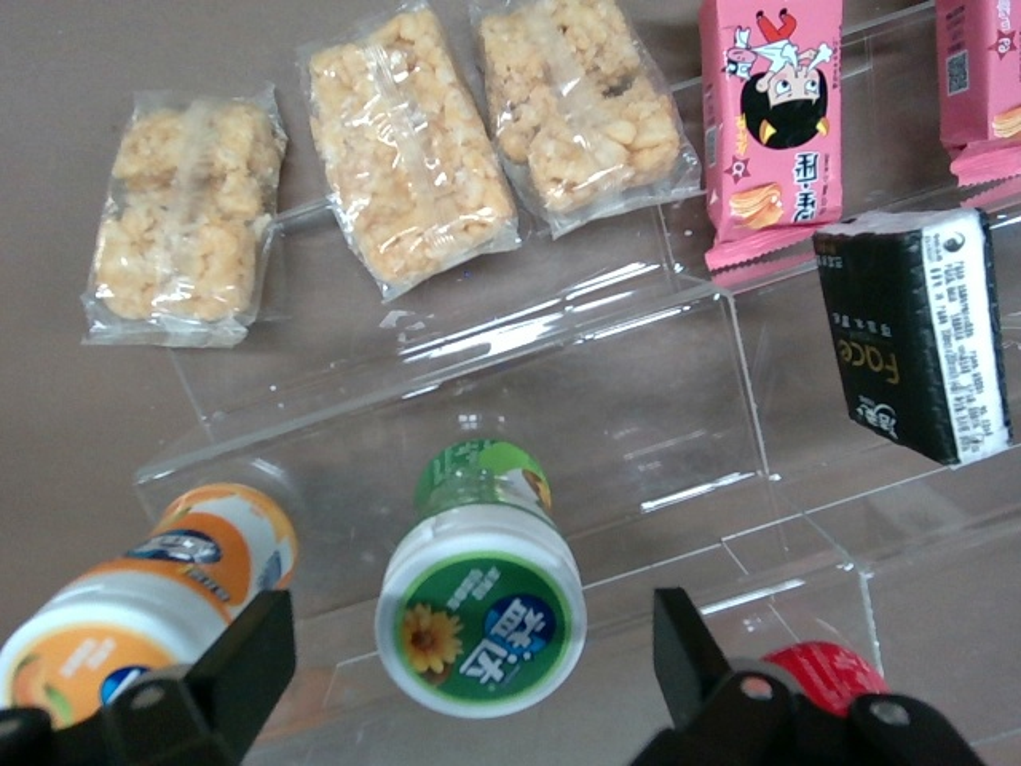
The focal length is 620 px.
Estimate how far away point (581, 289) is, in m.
0.305
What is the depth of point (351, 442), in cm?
30.5
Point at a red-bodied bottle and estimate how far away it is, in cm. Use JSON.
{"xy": [814, 672], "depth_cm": 17.3}
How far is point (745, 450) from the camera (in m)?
0.323
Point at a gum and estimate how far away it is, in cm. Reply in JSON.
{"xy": [480, 599], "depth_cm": 15.4}
